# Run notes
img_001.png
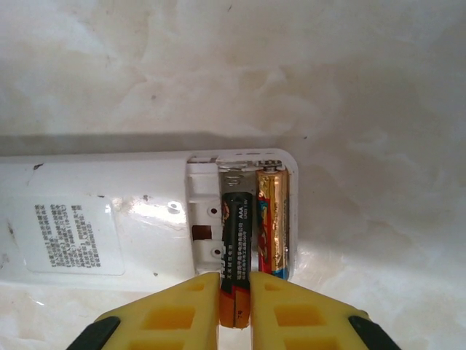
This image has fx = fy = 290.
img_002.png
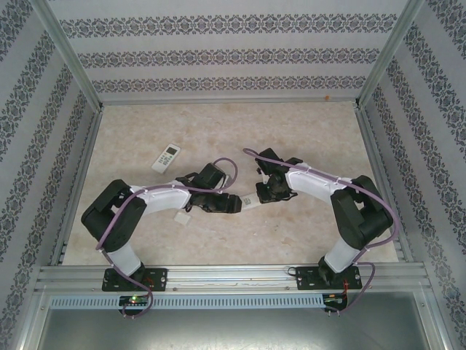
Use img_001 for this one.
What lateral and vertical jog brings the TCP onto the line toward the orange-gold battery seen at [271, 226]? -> 1.2 cm right / 1.7 cm up
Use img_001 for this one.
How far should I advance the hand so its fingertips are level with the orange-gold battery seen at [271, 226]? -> 0.9 cm
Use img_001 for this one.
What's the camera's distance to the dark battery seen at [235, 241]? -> 9.2 cm
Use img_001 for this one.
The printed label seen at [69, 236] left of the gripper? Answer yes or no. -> Yes
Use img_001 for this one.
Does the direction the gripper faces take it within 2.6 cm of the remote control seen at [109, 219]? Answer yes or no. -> No
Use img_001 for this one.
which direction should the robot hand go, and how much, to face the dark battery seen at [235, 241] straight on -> 0.0 cm left / 1.4 cm up
